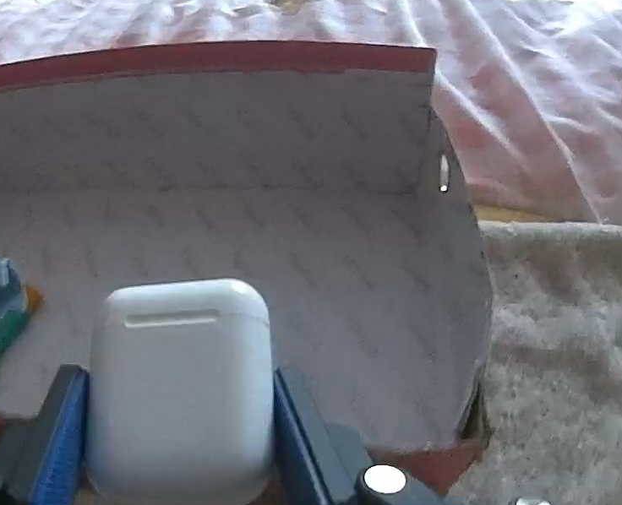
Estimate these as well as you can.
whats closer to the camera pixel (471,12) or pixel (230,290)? For pixel (471,12) versus pixel (230,290), closer to the camera is pixel (230,290).
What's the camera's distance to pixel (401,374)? Pixel (401,374) appears at a camera distance of 20.8 cm.
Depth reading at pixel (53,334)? The picture puts pixel (53,334) at a depth of 21.6 cm.
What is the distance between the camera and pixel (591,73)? Relative to the camera, pixel (591,73) sits at a depth of 35.3 cm.
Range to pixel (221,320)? The estimated depth of pixel (221,320) from the camera is 11.2 cm.
